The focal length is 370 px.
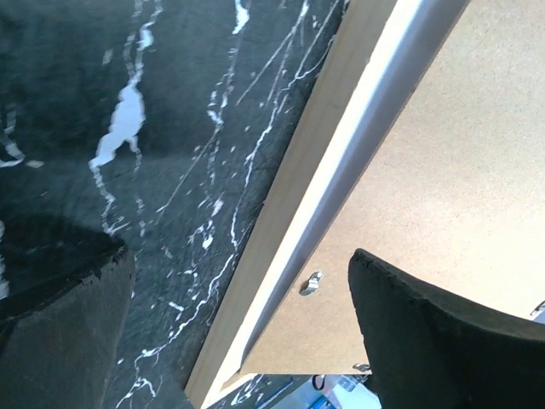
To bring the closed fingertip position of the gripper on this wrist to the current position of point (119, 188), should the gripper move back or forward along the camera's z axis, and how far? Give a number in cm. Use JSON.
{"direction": "back", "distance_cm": 2.3}

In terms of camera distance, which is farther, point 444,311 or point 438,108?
point 438,108

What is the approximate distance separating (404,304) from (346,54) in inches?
4.34

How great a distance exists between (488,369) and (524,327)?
0.044 feet

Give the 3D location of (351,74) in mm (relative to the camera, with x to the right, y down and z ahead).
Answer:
(33, -56, 161)

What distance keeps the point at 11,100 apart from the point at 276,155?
0.383 feet

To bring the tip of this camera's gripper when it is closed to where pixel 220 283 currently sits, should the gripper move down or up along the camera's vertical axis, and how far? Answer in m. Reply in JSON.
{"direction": "down", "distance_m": 0.028}

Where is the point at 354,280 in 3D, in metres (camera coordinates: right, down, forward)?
(0.031, 0.029, 0.141)

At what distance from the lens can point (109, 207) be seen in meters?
0.127

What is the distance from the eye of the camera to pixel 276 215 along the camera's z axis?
19.8 centimetres

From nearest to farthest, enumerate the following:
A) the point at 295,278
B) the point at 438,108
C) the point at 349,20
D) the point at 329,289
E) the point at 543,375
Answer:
the point at 543,375
the point at 349,20
the point at 438,108
the point at 295,278
the point at 329,289

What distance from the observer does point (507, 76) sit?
0.658 feet

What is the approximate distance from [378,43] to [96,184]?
0.123 m

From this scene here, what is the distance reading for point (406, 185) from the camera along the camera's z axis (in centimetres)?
22.2

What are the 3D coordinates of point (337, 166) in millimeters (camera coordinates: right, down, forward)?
(34, -20, 198)

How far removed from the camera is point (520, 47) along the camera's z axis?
0.632ft

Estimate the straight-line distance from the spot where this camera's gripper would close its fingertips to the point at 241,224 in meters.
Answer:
0.050

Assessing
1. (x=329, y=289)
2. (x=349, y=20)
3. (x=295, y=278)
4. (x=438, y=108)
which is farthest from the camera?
(x=329, y=289)

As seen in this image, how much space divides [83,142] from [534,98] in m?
0.239

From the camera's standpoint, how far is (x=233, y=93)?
13.9 centimetres

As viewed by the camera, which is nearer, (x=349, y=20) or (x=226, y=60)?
(x=226, y=60)

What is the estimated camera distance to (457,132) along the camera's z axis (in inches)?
8.33

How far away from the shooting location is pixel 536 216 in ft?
0.985

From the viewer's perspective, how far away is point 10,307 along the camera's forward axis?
7.8 cm

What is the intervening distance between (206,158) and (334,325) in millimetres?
209

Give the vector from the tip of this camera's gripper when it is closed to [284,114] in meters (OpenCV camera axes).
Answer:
(0.018, -0.060, 0.019)
